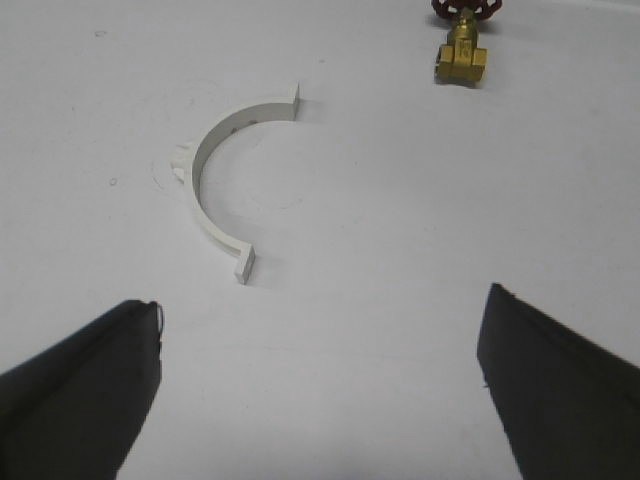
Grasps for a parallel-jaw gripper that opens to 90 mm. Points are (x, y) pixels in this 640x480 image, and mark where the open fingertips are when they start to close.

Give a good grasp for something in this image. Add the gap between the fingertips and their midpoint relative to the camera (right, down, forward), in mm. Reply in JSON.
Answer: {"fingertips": [[177, 157], [218, 165]], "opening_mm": 31, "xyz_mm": [-87, -40, 349]}

